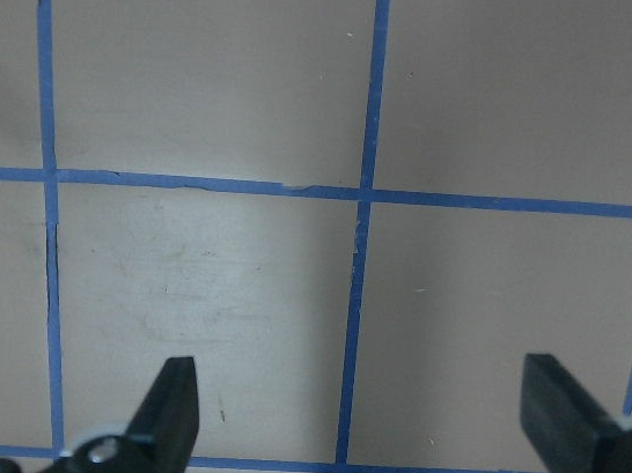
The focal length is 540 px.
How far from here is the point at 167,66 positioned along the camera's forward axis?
1.289ft

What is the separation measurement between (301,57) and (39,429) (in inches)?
14.63

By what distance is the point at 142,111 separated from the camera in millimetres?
400

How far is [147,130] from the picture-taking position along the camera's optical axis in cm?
40.2

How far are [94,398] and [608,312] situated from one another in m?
0.426

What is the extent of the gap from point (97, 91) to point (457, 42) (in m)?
0.264

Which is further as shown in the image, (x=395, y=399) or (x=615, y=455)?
(x=395, y=399)

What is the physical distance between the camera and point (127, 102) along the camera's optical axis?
1.306 feet

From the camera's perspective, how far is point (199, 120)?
401mm

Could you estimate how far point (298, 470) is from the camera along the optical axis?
465mm

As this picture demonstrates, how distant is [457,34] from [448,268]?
0.176 meters

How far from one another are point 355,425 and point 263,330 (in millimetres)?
114

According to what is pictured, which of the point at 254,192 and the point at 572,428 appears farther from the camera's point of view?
the point at 254,192

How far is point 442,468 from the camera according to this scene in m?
0.466

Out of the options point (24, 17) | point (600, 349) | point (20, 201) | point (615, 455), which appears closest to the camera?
point (615, 455)

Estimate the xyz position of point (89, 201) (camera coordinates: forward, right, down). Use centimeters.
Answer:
(41.3, -17.2, -2.6)

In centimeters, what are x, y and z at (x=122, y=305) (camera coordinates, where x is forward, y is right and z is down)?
(43.2, -15.4, 5.5)

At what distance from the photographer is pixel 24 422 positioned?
1.487 feet

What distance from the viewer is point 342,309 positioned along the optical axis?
434 mm

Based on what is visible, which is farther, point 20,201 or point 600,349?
point 600,349

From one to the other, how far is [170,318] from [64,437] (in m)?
0.143

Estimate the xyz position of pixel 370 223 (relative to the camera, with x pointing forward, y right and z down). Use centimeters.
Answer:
(41.9, 4.2, -1.0)

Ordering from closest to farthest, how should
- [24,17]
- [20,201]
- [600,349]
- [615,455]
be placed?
[615,455] < [24,17] < [20,201] < [600,349]
